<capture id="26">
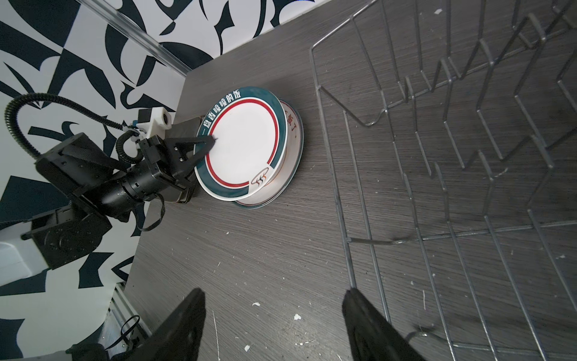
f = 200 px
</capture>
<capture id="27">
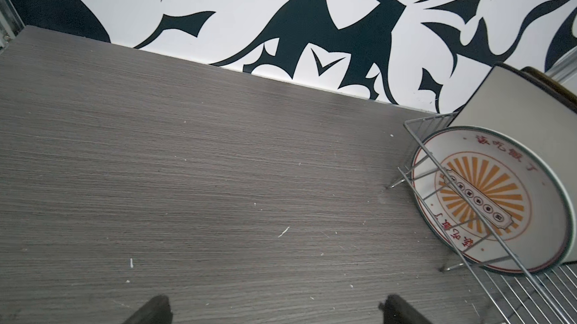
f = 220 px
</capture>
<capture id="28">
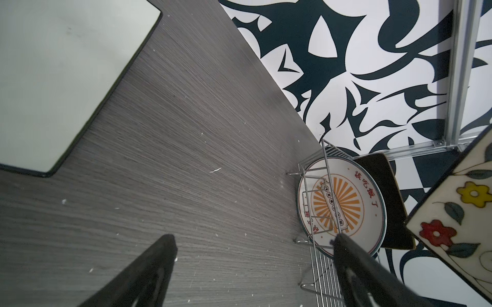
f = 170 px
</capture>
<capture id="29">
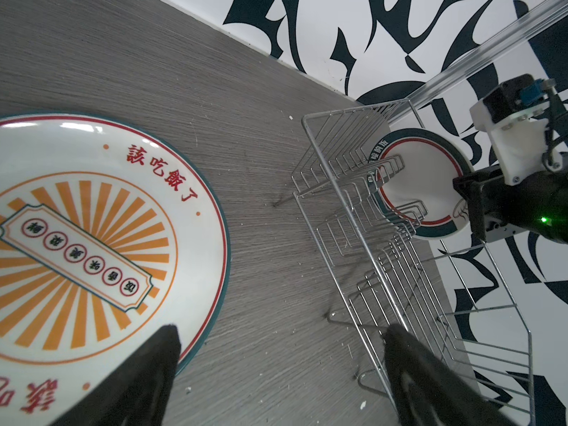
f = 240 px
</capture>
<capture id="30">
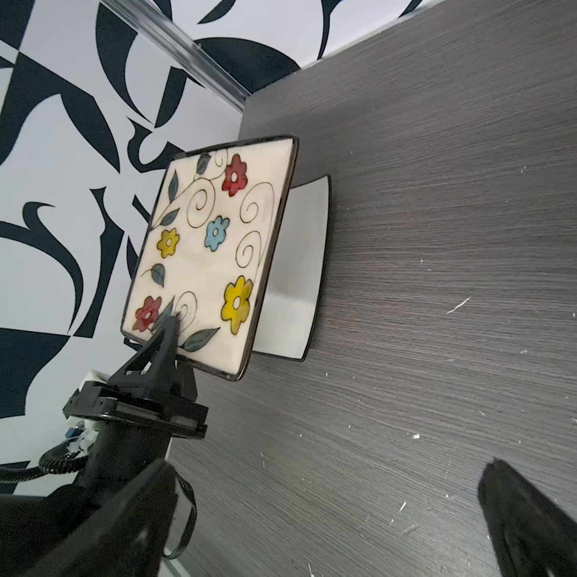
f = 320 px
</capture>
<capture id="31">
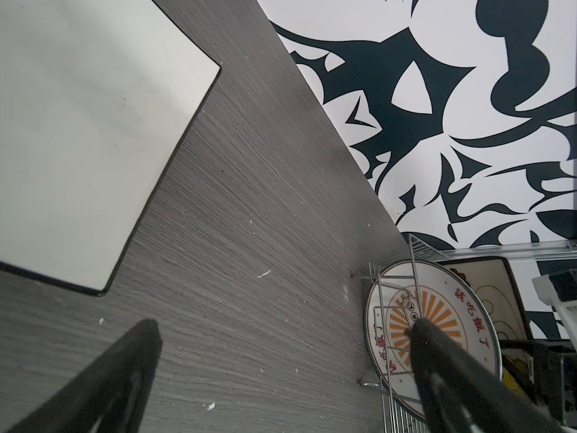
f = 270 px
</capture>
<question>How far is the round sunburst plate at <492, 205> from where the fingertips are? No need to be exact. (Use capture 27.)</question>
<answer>Looks like 36 cm.</answer>
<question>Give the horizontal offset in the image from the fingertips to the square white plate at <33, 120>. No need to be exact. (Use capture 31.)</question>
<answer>Around 14 cm left.</answer>
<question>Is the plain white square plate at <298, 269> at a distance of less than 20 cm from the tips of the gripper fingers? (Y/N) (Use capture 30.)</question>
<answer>N</answer>
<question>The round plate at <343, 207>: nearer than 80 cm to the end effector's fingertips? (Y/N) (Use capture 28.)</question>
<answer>Y</answer>
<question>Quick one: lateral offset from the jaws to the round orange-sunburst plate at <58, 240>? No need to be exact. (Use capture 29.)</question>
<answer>Something like 16 cm left.</answer>
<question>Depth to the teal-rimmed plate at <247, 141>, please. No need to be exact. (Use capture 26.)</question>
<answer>The teal-rimmed plate at <247, 141> sits about 33 cm away.</answer>
